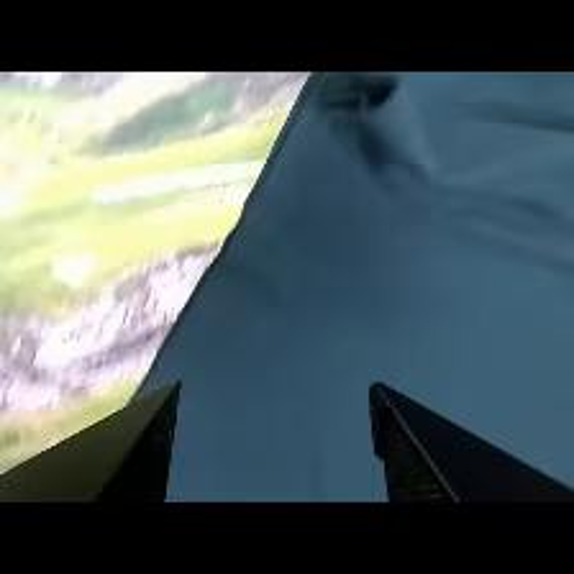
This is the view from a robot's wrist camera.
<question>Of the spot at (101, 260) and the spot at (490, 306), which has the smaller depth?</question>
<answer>Pretty sure it's the spot at (101, 260).</answer>
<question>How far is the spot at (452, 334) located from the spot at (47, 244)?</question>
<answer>Around 22.8 cm.</answer>
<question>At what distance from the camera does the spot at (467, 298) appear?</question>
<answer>35.7 cm or so.</answer>
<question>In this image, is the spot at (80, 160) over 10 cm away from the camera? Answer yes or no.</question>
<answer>yes</answer>
